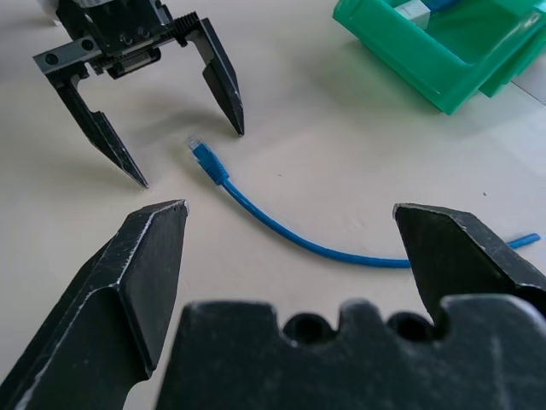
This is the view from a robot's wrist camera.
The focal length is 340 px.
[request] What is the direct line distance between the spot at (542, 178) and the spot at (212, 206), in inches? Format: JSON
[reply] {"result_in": 8.7}
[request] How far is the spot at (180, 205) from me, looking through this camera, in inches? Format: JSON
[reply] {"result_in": 3.9}
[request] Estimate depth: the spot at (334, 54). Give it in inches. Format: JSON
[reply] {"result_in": 11.1}
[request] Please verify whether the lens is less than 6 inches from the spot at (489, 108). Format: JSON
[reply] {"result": false}
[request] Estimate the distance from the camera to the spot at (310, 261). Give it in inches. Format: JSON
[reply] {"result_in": 7.7}
